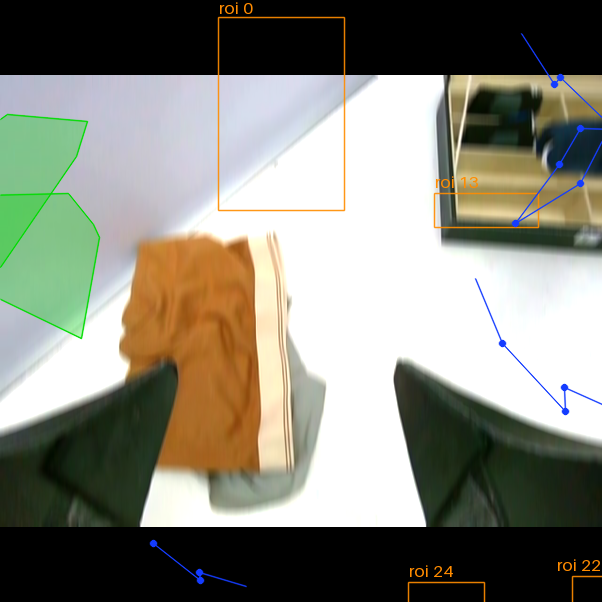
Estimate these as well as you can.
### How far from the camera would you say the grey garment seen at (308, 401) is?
From the lens, the grey garment seen at (308, 401) is about 41 centimeters away.

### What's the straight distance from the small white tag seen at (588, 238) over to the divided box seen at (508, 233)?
The small white tag seen at (588, 238) and the divided box seen at (508, 233) are 10 centimeters apart.

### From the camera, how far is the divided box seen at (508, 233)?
In this image, the depth of the divided box seen at (508, 233) is roughly 46 centimeters.

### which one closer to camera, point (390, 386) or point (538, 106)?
Checking point (390, 386) against point (538, 106), the one with less depth is point (390, 386).

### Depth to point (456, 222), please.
The distance between the lens and point (456, 222) is 45 centimeters.

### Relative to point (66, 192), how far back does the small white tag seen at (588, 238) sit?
Compared with point (66, 192), the small white tag seen at (588, 238) is farther from the lens by 7 centimeters.

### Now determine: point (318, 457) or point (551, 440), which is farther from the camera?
Of point (318, 457) and point (551, 440), the camera is farther from point (318, 457).

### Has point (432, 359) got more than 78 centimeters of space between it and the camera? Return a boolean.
false

